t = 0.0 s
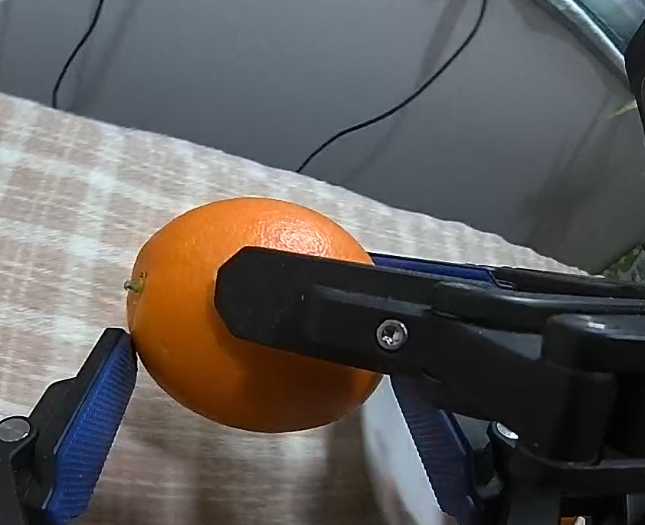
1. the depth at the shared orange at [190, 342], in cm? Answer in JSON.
{"answer_cm": 10.1}
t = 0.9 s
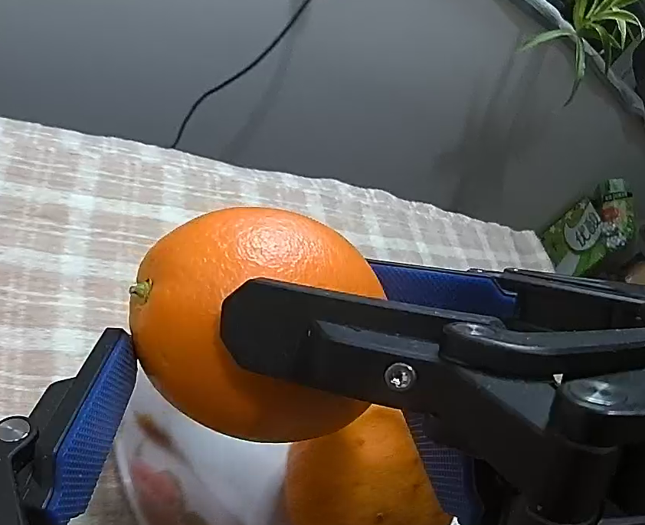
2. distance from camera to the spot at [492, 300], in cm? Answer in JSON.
{"answer_cm": 13.4}
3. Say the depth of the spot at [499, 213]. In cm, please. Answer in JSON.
{"answer_cm": 75.4}
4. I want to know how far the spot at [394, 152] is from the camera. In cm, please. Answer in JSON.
{"answer_cm": 55.0}
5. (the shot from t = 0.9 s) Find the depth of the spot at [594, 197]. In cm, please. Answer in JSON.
{"answer_cm": 77.4}
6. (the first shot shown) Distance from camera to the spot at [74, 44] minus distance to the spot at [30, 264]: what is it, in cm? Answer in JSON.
{"answer_cm": 16.0}
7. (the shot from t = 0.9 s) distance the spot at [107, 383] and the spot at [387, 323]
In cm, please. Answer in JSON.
{"answer_cm": 5.9}
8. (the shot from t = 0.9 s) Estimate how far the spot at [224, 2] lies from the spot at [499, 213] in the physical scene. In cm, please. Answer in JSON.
{"answer_cm": 58.0}
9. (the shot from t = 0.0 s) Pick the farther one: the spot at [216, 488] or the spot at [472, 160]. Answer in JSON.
{"answer": "spot at [472, 160]"}
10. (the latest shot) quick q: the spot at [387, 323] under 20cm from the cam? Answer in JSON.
{"answer": true}
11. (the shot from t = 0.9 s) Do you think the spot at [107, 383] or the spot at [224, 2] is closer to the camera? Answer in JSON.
{"answer": "spot at [107, 383]"}
